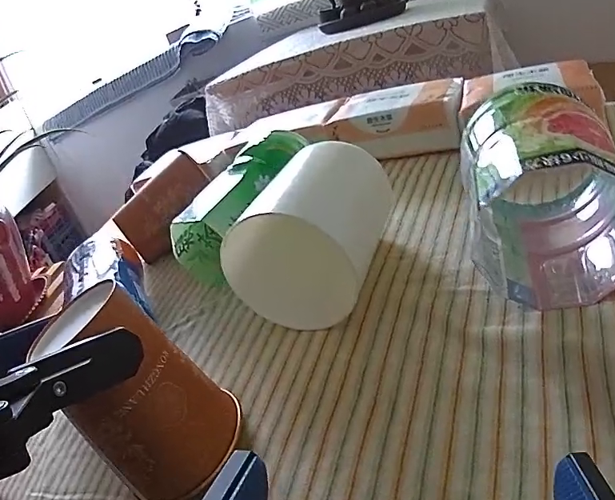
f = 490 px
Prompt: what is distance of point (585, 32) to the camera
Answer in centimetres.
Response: 139 centimetres

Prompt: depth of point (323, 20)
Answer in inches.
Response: 52 inches

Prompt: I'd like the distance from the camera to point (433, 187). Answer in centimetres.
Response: 35 centimetres

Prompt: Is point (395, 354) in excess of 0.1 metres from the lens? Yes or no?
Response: yes

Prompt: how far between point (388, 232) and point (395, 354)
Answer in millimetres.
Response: 112 millimetres

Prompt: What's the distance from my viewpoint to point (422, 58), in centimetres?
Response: 101 centimetres

